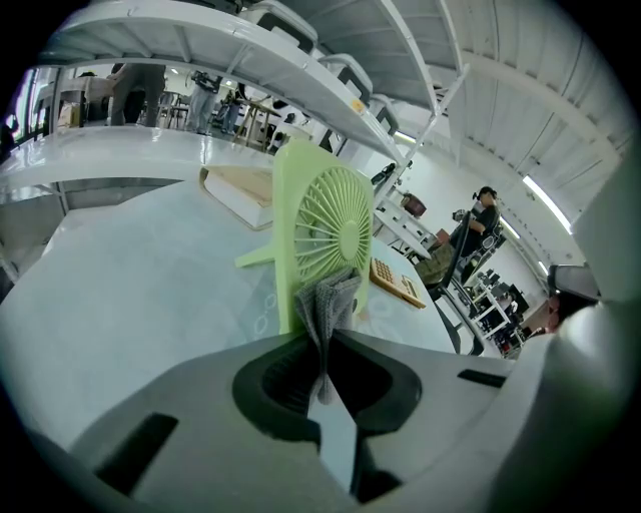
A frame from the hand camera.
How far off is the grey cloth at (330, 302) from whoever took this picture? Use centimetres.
The camera is 8.8 centimetres from the grey cloth at (330, 302).
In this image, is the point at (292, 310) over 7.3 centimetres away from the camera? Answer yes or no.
yes
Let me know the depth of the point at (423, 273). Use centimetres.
Maybe 167.6 centimetres.
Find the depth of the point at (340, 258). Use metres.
The depth is 0.131 metres.
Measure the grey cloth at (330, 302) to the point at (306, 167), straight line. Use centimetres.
They're about 8.3 centimetres apart.
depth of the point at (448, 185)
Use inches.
About 124.6 inches from the camera.
